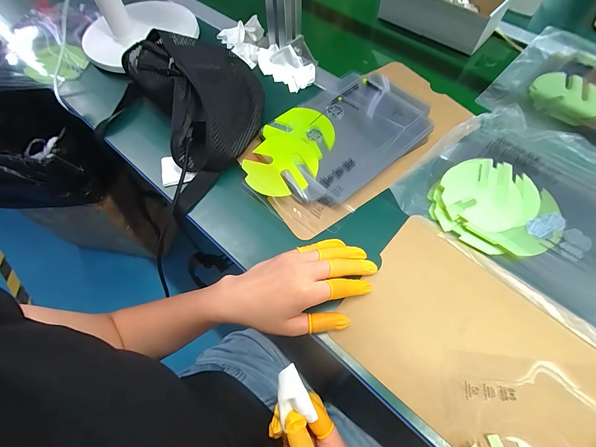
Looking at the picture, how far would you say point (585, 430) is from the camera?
0.255 metres

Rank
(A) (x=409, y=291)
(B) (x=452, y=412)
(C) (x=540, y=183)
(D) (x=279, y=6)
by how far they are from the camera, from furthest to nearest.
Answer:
(D) (x=279, y=6), (C) (x=540, y=183), (A) (x=409, y=291), (B) (x=452, y=412)

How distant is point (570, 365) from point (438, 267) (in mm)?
146

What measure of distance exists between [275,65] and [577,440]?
0.606 metres

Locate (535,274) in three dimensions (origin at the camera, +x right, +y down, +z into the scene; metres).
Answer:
(0.265, 0.057, 0.322)

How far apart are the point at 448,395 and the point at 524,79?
1.714ft

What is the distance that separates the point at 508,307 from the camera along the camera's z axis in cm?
31.3

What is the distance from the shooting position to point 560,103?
455 mm

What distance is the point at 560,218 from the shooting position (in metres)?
0.341

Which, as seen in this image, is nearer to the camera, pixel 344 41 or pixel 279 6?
pixel 279 6

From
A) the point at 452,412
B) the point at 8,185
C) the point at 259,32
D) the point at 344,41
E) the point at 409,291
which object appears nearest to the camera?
the point at 452,412

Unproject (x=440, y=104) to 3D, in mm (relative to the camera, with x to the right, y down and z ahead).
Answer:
(226, -190, 458)

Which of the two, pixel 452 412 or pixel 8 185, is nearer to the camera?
pixel 452 412

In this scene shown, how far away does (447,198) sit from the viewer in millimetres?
355

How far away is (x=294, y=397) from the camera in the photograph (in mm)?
261

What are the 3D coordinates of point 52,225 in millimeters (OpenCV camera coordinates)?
(-840, 6, 987)

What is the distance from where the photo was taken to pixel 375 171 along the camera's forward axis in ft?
1.236

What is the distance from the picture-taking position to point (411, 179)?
1.242 ft

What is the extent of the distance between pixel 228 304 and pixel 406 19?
1.923 ft

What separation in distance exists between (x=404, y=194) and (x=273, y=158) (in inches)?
7.00

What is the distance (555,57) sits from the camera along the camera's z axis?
49.9cm

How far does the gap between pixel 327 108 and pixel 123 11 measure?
1.554 ft

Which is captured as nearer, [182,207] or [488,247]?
[488,247]
